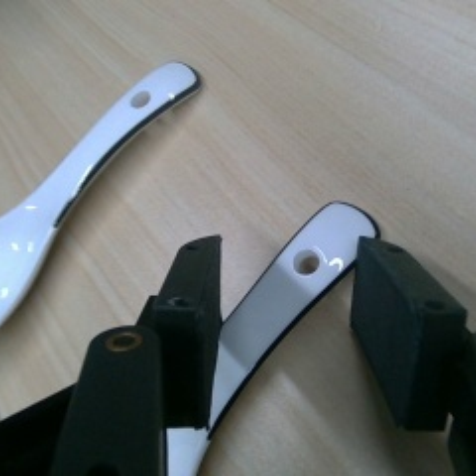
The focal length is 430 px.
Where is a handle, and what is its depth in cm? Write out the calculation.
Position in the image: (167, 84)
Endpoints: (41, 210), (187, 66)
Size in the image = sqrt((187 - 41)^2 + (210 - 66)^2) = 205 px
Actual size: about 6.8 cm
Depth = focal length * actual size / size in the image = 430 * 6.8 / 205 = 14.3 cm
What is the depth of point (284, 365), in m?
0.114
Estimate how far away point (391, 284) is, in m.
0.075
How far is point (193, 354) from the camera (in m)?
0.071
